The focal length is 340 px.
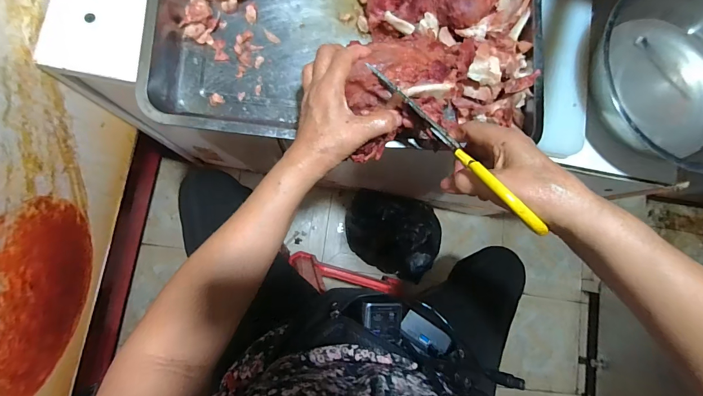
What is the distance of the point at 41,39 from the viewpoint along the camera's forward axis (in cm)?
45.5

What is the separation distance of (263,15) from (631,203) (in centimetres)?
144.2

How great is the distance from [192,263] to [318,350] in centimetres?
16.8

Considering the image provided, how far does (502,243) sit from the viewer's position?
120.3cm

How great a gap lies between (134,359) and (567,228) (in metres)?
0.36

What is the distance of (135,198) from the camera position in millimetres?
924

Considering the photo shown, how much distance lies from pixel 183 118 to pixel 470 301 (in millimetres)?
556

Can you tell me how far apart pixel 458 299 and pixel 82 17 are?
73.7 cm

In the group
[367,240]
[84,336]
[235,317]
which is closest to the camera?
[235,317]

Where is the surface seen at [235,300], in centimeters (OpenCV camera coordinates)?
(-10.9, 9.7, 31.8)

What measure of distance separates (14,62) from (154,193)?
2.252 feet

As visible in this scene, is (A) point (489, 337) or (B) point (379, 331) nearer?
(B) point (379, 331)

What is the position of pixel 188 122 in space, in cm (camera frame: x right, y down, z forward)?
(-18.6, -8.6, 38.6)

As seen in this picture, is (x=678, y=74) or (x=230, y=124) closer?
(x=230, y=124)

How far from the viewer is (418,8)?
445mm

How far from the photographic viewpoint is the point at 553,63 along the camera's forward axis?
1.704 ft

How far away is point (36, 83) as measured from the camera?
1.543 ft

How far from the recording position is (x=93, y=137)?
1.949 feet

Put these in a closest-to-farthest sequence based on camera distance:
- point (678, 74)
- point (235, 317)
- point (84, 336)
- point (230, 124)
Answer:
point (235, 317), point (230, 124), point (678, 74), point (84, 336)

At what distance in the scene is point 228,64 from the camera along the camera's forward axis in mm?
449

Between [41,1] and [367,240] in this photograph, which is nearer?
[41,1]

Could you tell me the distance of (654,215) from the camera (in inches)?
52.16

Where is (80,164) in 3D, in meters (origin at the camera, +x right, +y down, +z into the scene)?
(-0.460, -0.057, 0.575)
